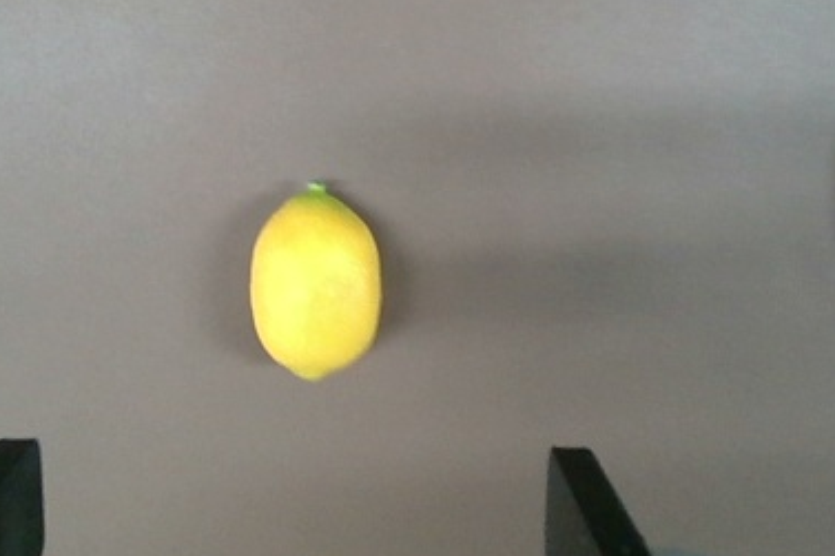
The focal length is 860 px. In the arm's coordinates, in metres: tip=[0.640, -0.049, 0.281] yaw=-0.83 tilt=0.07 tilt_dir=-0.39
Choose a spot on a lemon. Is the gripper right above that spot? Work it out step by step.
Lemon: pixel (315, 271)
Spot straight below the gripper: (296, 273)
Offset right in the image ≈ 0.008 m
Offset up in the image ≈ 0.000 m
Image right, in the arm's axes = (cos(yaw), sin(yaw)) = (cos(-0.83), sin(-0.83)) = (0.675, -0.738)
Image up, in the arm's axes = (-sin(yaw), cos(yaw)) = (0.738, 0.675)
Move = offset right × image right + offset up × image up = 0.008 × (0.675, -0.738) + 0.000 × (0.738, 0.675) = (0.005, -0.006) m
New position = tip + move = (0.640, -0.049) + (0.005, -0.006) = (0.645, -0.055) m
Length of the move = √(0.005² + (-0.006)²) = 0.008 m
Lined up (within 0.02 m)? 0.008 < 0.02, so yes
